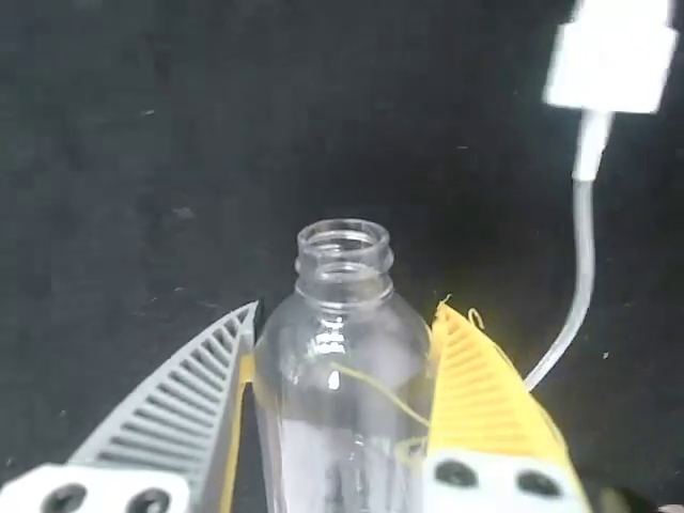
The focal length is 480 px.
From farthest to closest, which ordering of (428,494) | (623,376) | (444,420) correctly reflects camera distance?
(623,376)
(444,420)
(428,494)

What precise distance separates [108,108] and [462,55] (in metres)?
0.090

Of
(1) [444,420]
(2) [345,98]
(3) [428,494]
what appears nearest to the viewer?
(3) [428,494]

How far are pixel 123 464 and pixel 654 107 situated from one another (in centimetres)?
14.2

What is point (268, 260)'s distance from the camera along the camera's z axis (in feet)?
0.474

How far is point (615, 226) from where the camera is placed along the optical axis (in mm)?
140

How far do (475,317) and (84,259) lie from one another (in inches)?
4.72

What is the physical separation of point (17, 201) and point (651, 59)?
168 mm

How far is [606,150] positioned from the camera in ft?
0.428

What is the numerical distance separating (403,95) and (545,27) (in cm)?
3.7

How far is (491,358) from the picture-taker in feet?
0.354

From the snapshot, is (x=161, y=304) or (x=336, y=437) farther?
(x=161, y=304)

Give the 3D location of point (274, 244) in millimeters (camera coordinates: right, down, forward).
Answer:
(-16, -1, 142)

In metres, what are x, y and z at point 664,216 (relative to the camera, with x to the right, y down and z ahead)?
(0.096, -0.009, 0.139)

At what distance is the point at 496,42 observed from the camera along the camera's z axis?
11.9cm

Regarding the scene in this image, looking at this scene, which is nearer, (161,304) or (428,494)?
(428,494)

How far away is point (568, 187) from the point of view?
0.443ft

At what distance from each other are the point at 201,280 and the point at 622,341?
0.135 metres

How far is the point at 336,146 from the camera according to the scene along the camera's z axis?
0.130m

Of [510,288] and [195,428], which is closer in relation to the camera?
[195,428]

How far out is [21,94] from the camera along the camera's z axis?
124 mm

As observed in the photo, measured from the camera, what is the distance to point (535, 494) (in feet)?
0.236

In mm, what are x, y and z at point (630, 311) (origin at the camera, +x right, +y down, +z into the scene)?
(94, 20, 153)
